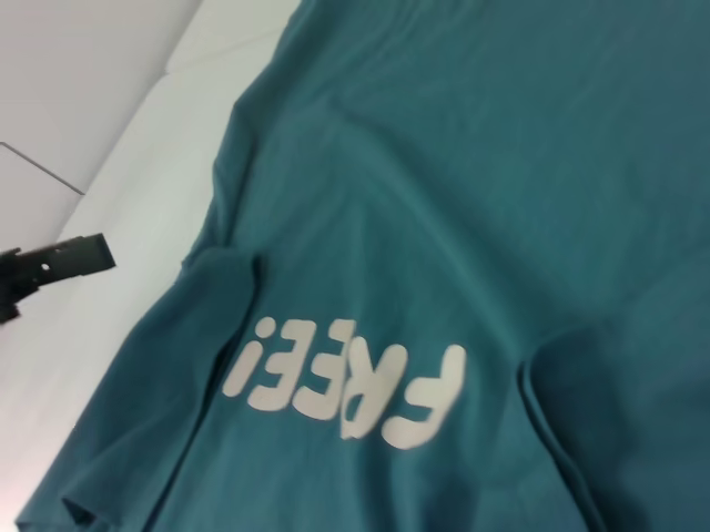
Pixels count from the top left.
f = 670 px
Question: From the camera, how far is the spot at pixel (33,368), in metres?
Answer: About 0.643 m.

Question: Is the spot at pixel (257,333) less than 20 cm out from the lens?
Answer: No

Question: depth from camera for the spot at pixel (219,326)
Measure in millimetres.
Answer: It's roughly 423 mm from the lens.

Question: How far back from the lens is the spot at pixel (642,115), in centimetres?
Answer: Somewhere near 28.5 cm.

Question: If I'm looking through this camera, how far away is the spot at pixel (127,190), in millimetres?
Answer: 727 mm or so.

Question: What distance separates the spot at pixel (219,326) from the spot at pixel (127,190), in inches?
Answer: Estimated: 14.4 in.

